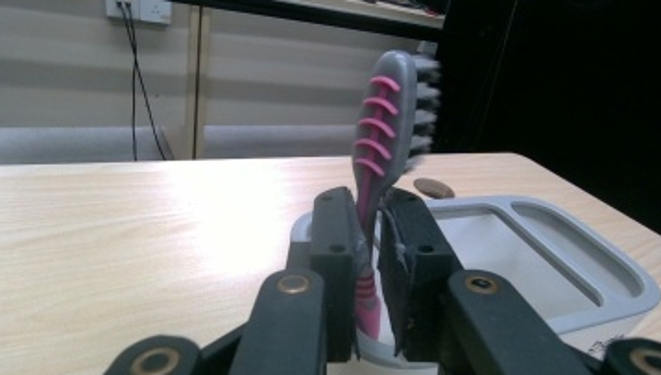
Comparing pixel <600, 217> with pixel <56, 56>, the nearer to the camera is pixel <600, 217>.
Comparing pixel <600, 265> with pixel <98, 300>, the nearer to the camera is pixel <600, 265>.
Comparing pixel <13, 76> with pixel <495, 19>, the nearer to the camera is pixel <13, 76>.
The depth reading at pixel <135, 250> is 11.0 inches.
